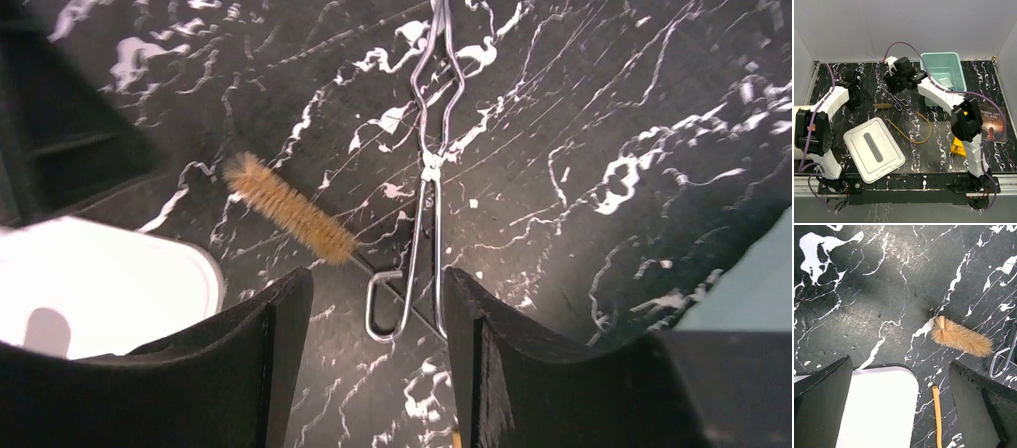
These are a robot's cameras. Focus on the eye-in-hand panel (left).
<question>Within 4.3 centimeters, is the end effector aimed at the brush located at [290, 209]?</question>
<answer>no</answer>
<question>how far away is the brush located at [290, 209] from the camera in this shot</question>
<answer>It's roughly 26.1 centimeters from the lens.</answer>
